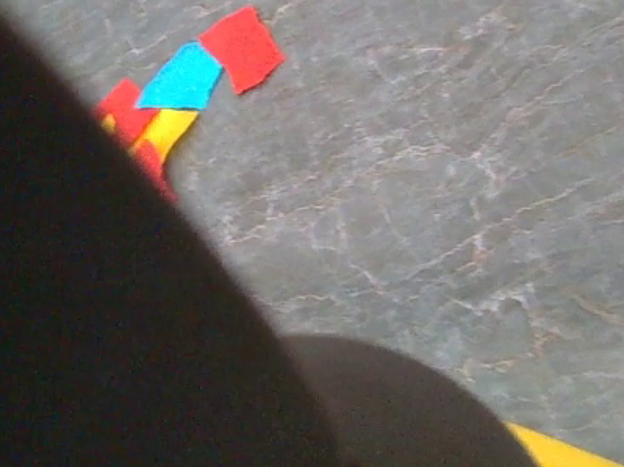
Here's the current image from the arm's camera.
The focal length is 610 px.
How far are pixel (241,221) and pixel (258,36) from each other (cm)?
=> 13.3
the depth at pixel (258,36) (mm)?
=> 395
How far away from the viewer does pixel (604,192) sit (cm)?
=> 26.4
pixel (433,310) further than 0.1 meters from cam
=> Yes.
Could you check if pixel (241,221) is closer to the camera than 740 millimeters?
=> Yes.
